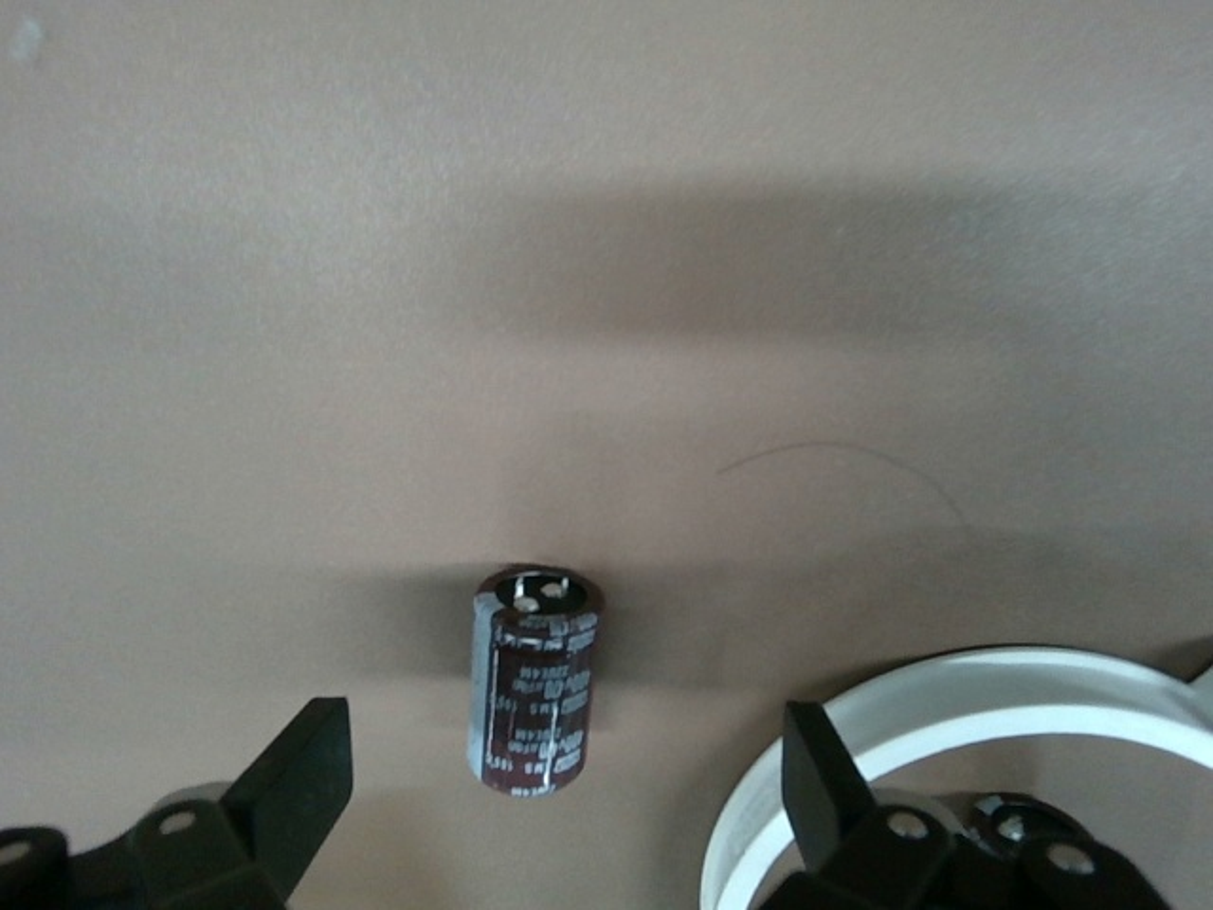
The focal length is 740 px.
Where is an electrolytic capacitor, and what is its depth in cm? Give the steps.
Location: (535, 677)
Opposite edges: (524, 797), (541, 565)
Size in pixels = sqrt((541 - 524)^2 + (797 - 565)^2) = 233 px
Actual size: about 5.4 cm
Depth = focal length * actual size / size in pixels = 740 * 5.4 / 233 = 17.2 cm
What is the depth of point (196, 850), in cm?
9.7
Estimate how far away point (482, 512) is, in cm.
18.2
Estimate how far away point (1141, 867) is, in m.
0.206
